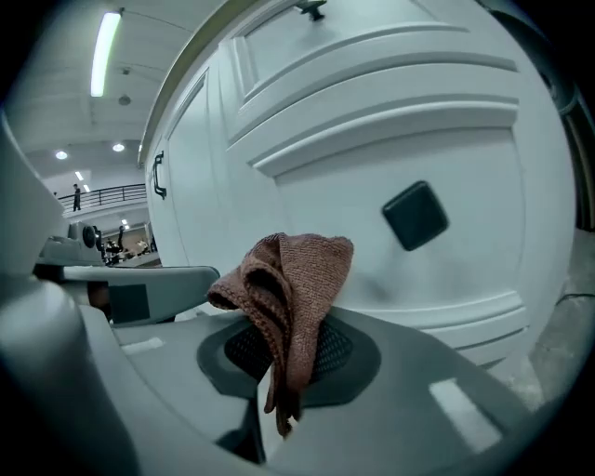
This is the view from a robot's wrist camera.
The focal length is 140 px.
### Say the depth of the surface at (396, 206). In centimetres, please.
6.3

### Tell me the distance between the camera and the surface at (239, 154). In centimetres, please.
11.9

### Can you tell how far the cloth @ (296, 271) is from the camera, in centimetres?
7.3

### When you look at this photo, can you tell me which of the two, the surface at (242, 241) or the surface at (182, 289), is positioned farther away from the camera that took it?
surface at (242, 241)

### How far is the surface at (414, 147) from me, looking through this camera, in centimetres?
6.2

